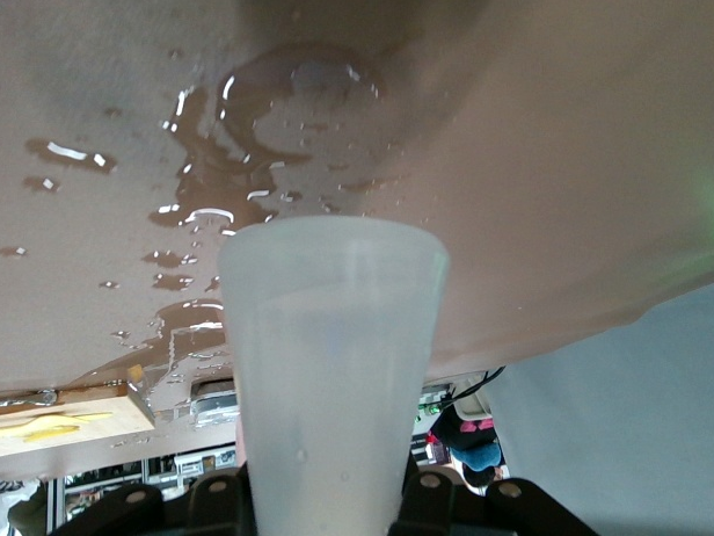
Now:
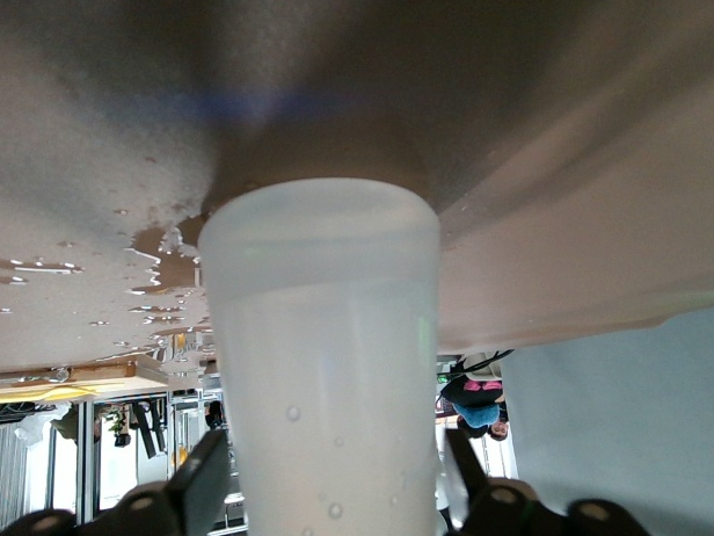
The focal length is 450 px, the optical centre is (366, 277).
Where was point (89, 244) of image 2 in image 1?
[135, 114]
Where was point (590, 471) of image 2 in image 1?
[592, 496]
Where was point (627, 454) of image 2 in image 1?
[626, 471]
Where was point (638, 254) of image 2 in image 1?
[618, 174]
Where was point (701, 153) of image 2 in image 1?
out of view
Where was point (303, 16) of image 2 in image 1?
out of view
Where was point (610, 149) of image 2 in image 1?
out of view
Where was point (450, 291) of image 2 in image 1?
[449, 240]
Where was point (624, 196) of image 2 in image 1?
[607, 61]
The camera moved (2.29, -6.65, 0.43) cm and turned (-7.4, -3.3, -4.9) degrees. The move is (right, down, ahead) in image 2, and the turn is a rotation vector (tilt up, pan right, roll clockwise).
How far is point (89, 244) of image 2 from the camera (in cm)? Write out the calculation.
Same point in image 1: (135, 114)
Lens distortion: small
With the camera's turn undone = (135, 114) rotated by (7.4, 3.3, 4.9) degrees = (172, 31)
Shift in y = 31 - 244 = -213 px
Pixels from centre = 31 - 277 = -246 px
Depth = (focal length × move down - pixels from centre × move ahead) / shift = (450 × (-6.65) - (-246) × 0.43) / (-213) = (-2992.5 - (-105.78)) / (-213) = -2886.72 / (-213) = 13.6 cm
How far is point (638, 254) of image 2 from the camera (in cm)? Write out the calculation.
Same point in image 1: (618, 174)
Lens distortion: small
With the camera's turn undone = (618, 174) rotated by (7.4, 3.3, 4.9) degrees = (675, 131)
Shift in y = 131 - 254 = -123 px
Pixels from centre = 131 - 277 = -146 px
Depth = (focal length × move down - pixels from centre × move ahead) / shift = (450 × (-6.65) - (-146) × 0.43) / (-123) = (-2992.5 - (-62.78)) / (-123) = -2929.72 / (-123) = 23.8 cm
